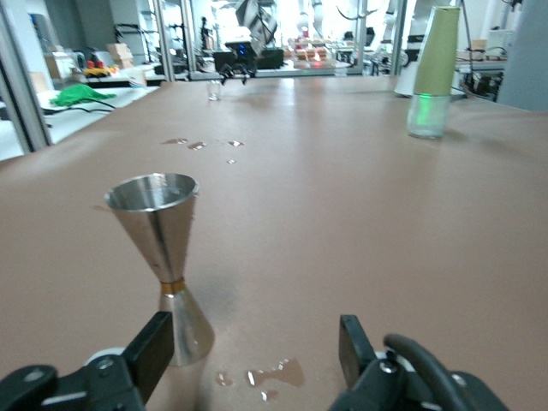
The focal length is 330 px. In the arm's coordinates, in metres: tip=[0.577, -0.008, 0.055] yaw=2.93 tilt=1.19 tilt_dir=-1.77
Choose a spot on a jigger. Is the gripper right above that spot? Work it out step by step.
Jigger: pixel (163, 257)
Going straight down, the gripper lands at: (263, 407)
Gap right in the image ~ -0.052 m
Gap up in the image ~ 0.034 m
Image right, in the arm's axes = (cos(yaw), sin(yaw)) = (cos(2.93), sin(2.93)) = (-0.978, 0.210)
Image up, in the arm's axes = (-sin(yaw), cos(yaw)) = (-0.210, -0.978)
Move = gap right * image right + gap up * image up = -0.052 * (-0.978, 0.210) + 0.034 * (-0.210, -0.978) = (0.044, -0.044) m
Goal = tip + move = (0.577, -0.008) + (0.044, -0.044) = (0.621, -0.052) m
Distance to move = sqrt(0.044**2 + (-0.044)**2) = 0.062 m
Lined up (within 0.02 m)? 0.062 >= 0.02, so no
